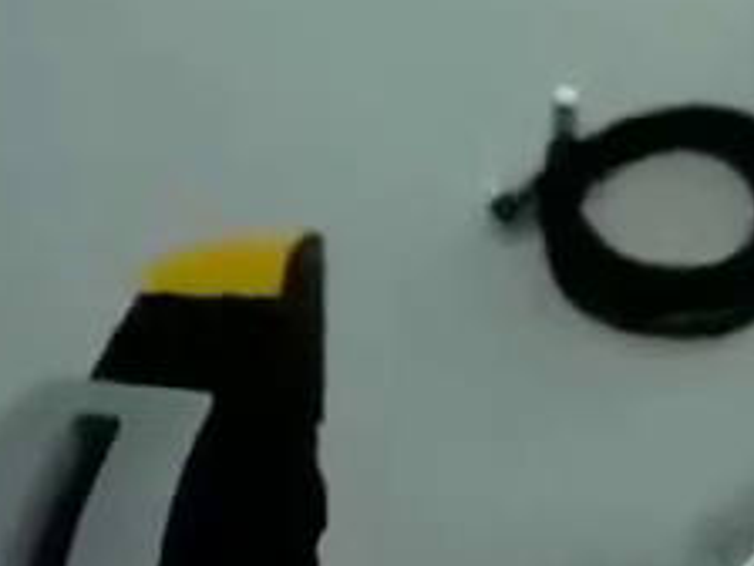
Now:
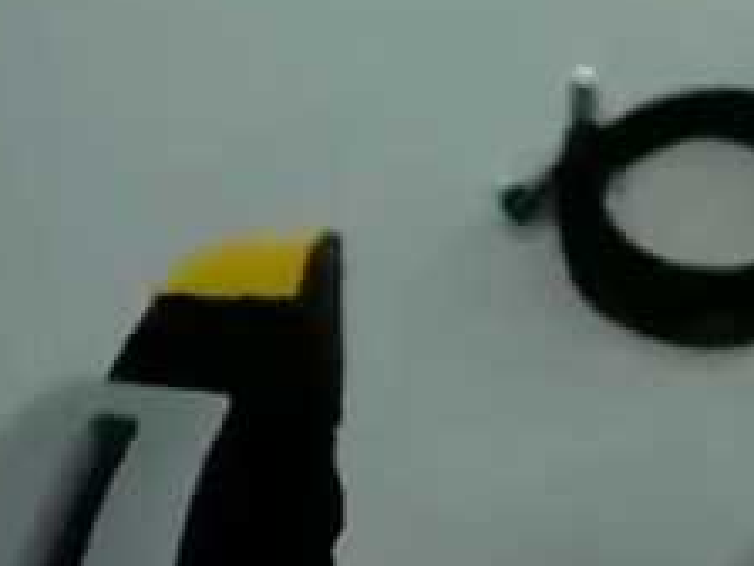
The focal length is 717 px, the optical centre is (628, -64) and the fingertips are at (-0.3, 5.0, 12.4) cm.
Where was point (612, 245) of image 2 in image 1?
[591, 249]
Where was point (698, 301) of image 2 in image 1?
[669, 299]
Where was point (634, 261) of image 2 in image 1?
[612, 263]
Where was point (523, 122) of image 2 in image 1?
[508, 138]
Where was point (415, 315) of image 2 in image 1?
[409, 315]
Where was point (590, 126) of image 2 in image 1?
[571, 140]
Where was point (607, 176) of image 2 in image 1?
[586, 186]
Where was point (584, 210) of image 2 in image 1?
[564, 217]
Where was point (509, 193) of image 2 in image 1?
[497, 201]
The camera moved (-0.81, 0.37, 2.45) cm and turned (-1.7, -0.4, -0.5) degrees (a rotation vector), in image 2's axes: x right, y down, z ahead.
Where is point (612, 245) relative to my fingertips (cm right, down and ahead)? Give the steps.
Same point in image 1: (591, 249)
Lens distortion: too large to triangulate
Estimated depth ≈ 22.0 cm
Right of the camera ≈ -0.5 cm
Down from the camera ≈ 10.2 cm
Offset = (right, down, depth) - fingertips = (-0.5, 10.2, 22.0) - (-0.3, 5.0, 12.4) = (-0.2, 5.2, 9.6) cm
Would the fingertips close on that exact spot? no
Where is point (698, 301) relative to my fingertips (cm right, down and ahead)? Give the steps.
Same point in image 1: (669, 299)
Lens distortion: too large to triangulate
Estimated depth ≈ 20.4 cm
Right of the camera ≈ 2.2 cm
Down from the camera ≈ 11.5 cm
Offset = (right, down, depth) - fingertips = (2.2, 11.5, 20.4) - (-0.3, 5.0, 12.4) = (2.5, 6.5, 8.0) cm
Would the fingertips close on that exact spot? no
